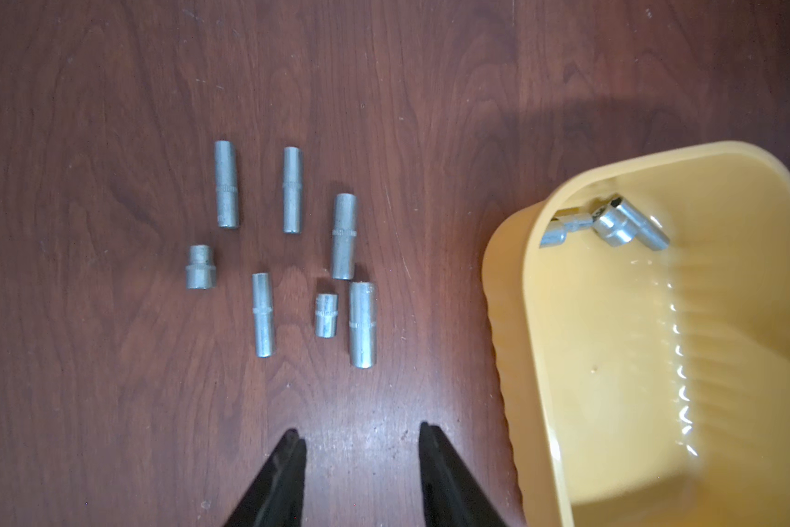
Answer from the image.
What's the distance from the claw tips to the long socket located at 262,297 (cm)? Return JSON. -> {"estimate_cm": 11.2}
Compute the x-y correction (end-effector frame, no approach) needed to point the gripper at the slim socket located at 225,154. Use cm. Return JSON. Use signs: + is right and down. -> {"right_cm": -8.2, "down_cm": -5.5}
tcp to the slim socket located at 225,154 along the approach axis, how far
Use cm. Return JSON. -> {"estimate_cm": 12.2}
